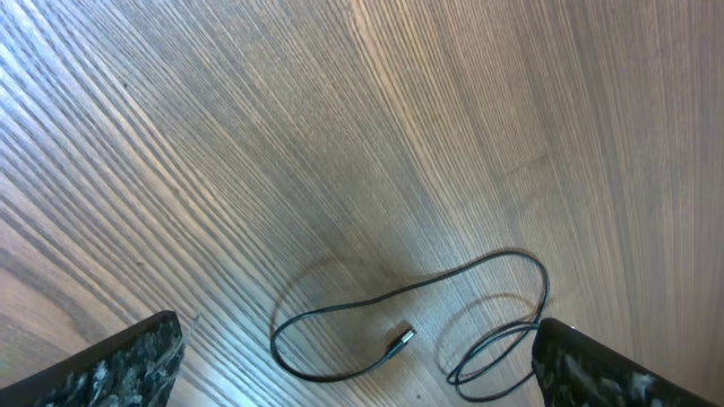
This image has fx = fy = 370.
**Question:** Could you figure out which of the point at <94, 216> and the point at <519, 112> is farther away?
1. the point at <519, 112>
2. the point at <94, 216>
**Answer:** 1.

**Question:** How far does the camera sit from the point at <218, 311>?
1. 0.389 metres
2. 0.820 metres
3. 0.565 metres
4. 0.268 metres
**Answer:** 4.

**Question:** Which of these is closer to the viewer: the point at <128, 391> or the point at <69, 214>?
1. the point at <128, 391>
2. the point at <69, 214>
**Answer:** 1.

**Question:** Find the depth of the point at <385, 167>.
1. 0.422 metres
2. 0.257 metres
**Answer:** 2.

